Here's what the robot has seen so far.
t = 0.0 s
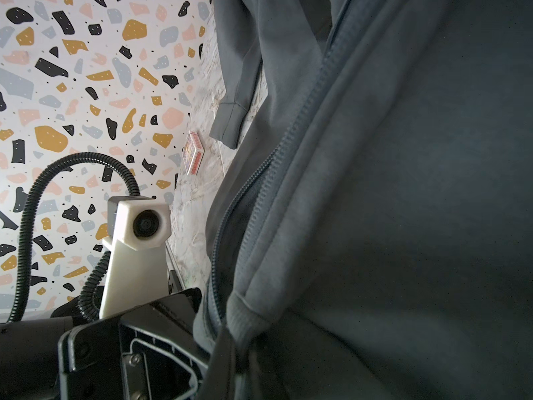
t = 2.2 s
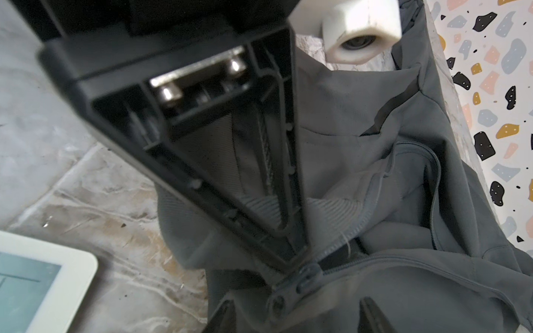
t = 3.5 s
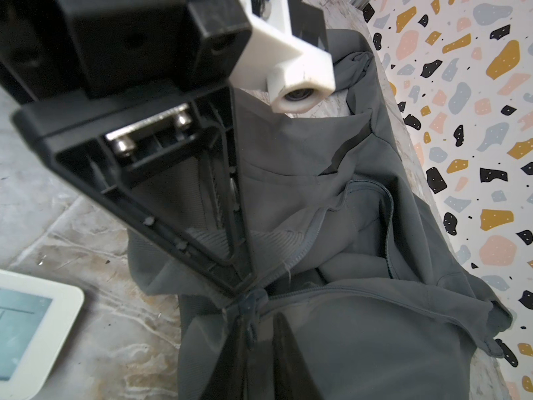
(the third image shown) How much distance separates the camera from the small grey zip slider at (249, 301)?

approx. 3.9 in

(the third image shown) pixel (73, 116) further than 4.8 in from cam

no

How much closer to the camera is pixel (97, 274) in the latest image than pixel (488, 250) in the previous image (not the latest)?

5.5 in

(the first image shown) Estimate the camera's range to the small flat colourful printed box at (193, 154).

approx. 17.2 in

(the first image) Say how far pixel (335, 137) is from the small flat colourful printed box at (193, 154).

approx. 16.2 in

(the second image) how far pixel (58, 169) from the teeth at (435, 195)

approx. 14.6 in

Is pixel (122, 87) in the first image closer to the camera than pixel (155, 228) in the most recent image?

no

